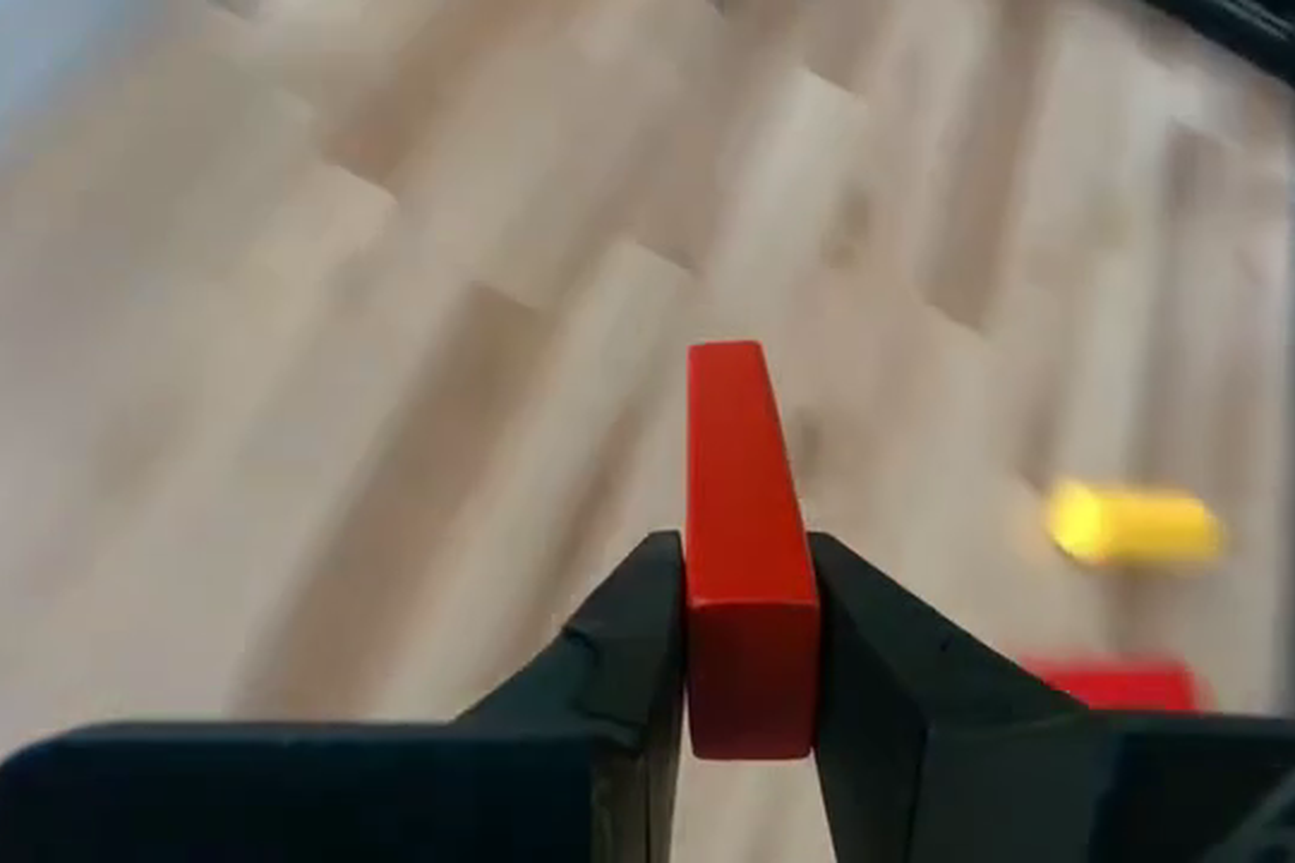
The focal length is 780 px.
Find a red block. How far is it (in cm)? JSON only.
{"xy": [754, 607], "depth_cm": 8.5}
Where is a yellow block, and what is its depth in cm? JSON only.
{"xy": [1116, 526], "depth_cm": 32.4}
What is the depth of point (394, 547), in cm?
27.0
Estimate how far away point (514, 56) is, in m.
0.352
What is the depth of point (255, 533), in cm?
26.0
